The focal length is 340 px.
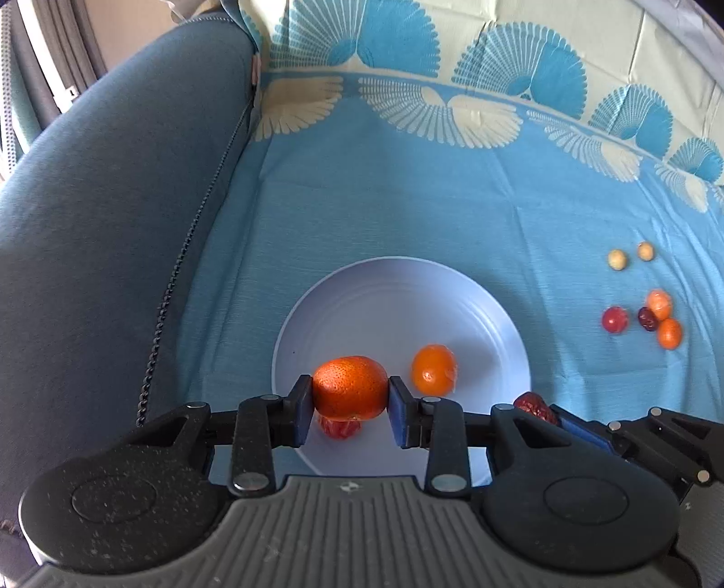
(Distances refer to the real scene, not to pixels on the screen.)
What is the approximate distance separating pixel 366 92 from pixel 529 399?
0.494m

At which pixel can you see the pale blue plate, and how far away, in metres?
(398, 290), 0.288 metres

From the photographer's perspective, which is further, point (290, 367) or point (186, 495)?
point (290, 367)

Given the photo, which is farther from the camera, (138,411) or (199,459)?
(138,411)

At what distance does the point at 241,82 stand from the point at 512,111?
437mm

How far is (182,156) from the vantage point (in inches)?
10.26

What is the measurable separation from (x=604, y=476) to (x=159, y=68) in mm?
441

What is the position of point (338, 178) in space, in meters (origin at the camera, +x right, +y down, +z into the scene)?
(-0.017, -0.143, 0.370)

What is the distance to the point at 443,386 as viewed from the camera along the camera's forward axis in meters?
0.233

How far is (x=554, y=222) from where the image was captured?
0.360m

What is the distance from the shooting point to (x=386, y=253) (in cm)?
32.3

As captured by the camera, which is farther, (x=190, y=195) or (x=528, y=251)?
(x=528, y=251)

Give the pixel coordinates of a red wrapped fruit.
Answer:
[340,428]

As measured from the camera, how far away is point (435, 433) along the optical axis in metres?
0.081

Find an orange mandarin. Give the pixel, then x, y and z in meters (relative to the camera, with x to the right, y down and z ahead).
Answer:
(351, 387), at (-0.001, 0.033, 0.129)

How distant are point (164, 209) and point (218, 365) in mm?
136

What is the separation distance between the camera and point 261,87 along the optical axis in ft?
1.404

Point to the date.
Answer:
(534,405)

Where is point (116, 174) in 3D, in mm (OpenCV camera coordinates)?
(-176, -96, 193)

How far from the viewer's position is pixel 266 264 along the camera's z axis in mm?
300

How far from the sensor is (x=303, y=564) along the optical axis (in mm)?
40

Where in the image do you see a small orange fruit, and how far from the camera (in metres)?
(432, 369), 0.234 metres
